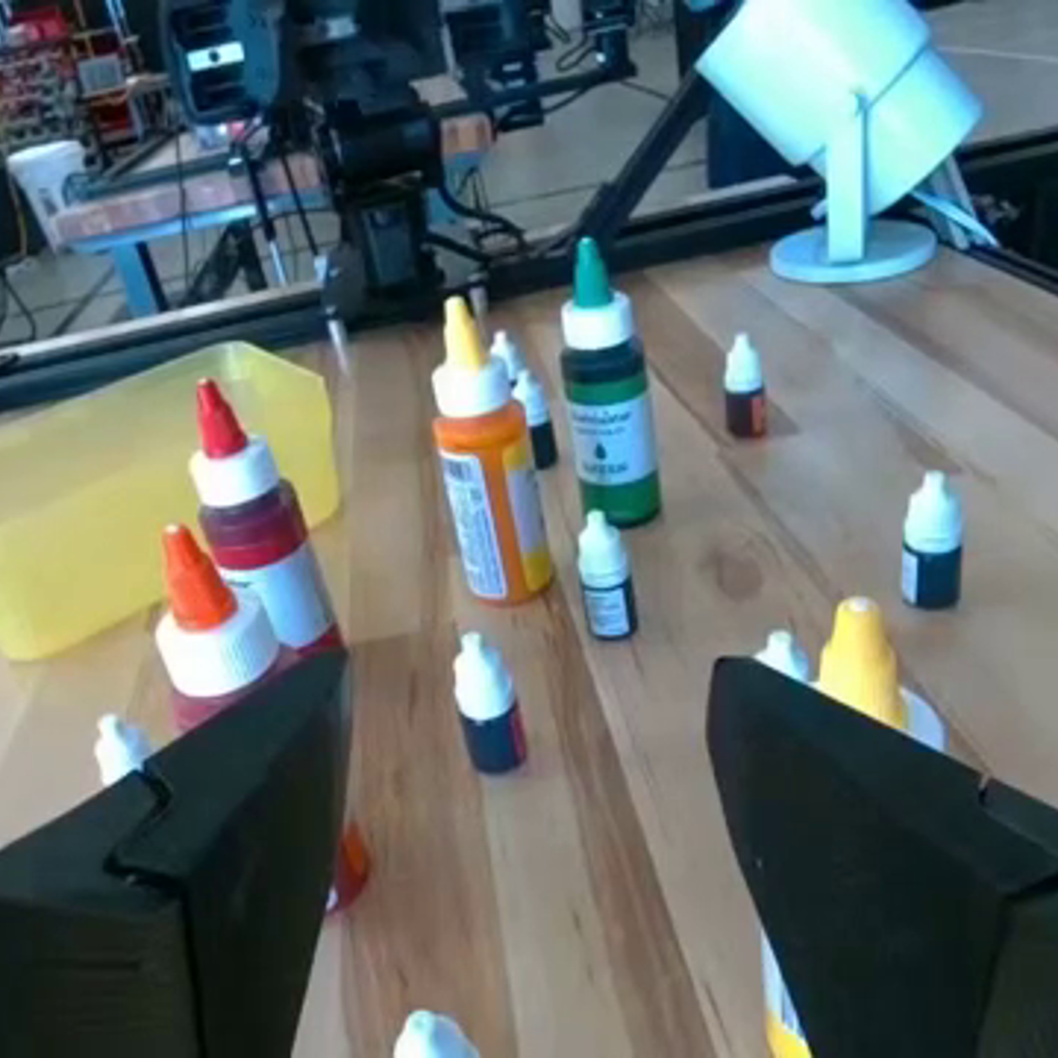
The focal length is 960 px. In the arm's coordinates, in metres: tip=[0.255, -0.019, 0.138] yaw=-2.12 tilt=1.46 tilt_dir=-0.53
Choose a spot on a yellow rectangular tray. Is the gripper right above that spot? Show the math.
Yellow rectangular tray: pixel (104, 504)
Where the gripper would land: below the image
Error right in the image ~ -0.184 m
Error up in the image ~ 0.284 m
Image right, in the arm's axes = (cos(yaw), sin(yaw)) = (cos(-2.12), sin(-2.12)) = (-0.522, -0.853)
Image up, in the arm's axes = (-sin(yaw), cos(yaw)) = (0.853, -0.522)
Move = error right * image right + error up * image up = -0.184 * (-0.522, -0.853) + 0.284 * (0.853, -0.522) = (0.338, 0.009) m
Target = tip + move = (0.255, -0.019) + (0.338, 0.009) = (0.593, -0.010) m
Distance to move = sqrt(0.338**2 + 0.009**2) = 0.338 m
Lined up (within 0.02 m)? 0.338 >= 0.02, so no
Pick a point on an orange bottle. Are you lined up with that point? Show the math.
Orange bottle: pixel (492, 465)
Where the gripper would land: below the image
Error right in the image ~ -0.014 m
Error up in the image ~ 0.237 m
Image right, in the arm's axes = (cos(yaw), sin(yaw)) = (cos(-2.12), sin(-2.12)) = (-0.522, -0.853)
Image up, in the arm's axes = (-sin(yaw), cos(yaw)) = (0.853, -0.522)
Move = error right * image right + error up * image up = -0.014 * (-0.522, -0.853) + 0.237 * (0.853, -0.522) = (0.209, -0.112) m
Target = tip + move = (0.255, -0.019) + (0.209, -0.112) = (0.464, -0.131) m
Distance to move = sqrt(0.209**2 + (-0.112)**2) = 0.237 m
Lined up (within 0.02 m)? 0.237 >= 0.02, so no
